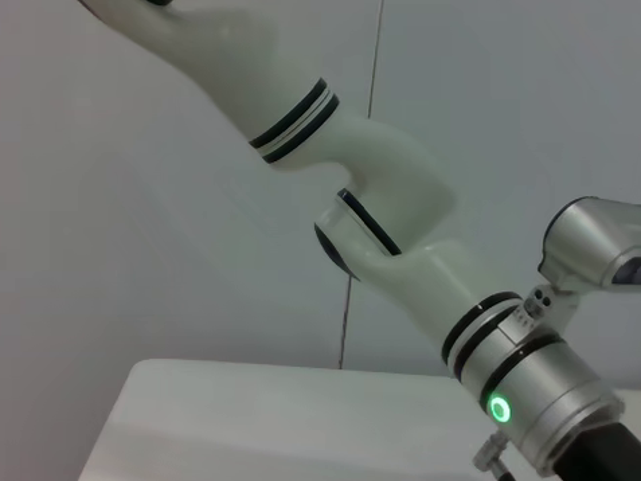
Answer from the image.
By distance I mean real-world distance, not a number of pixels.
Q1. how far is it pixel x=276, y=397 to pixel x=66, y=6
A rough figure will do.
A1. About 17 inches apart.

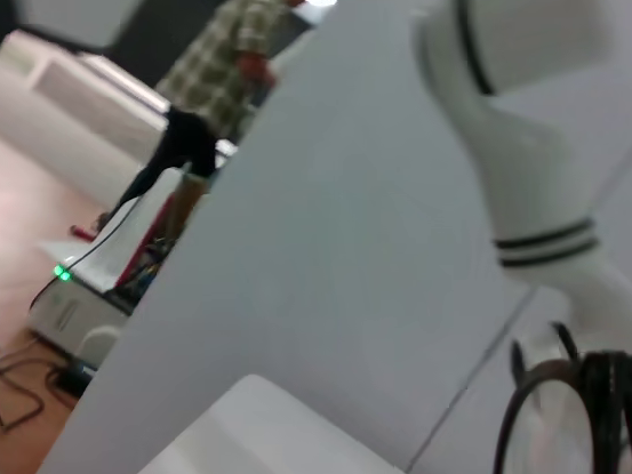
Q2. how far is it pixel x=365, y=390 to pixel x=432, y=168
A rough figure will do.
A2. About 11 inches apart.

